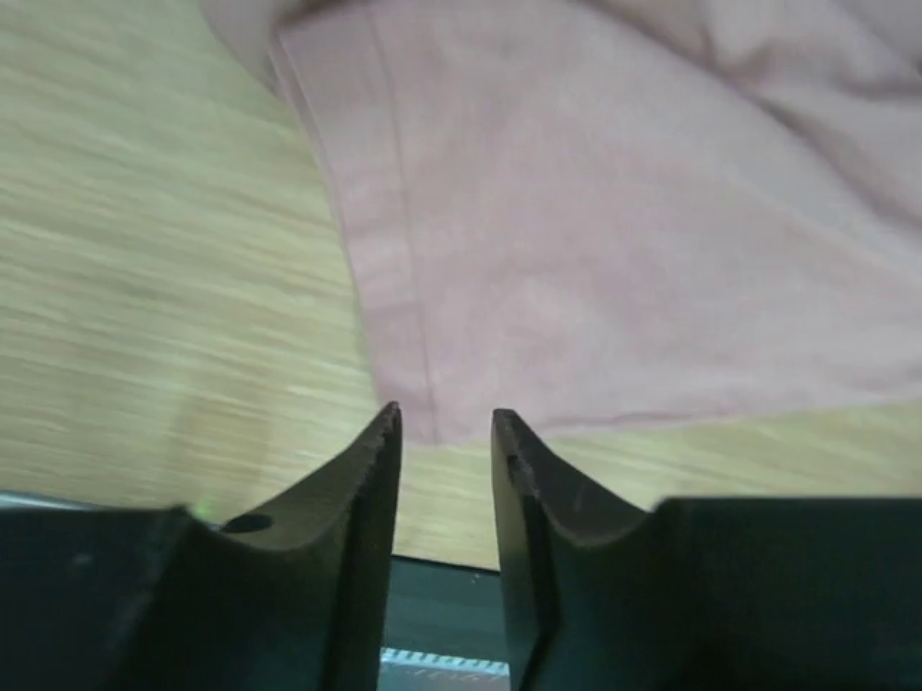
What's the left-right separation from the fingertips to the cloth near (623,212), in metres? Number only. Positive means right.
+0.071
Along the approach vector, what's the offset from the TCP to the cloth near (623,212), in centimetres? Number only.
11.1
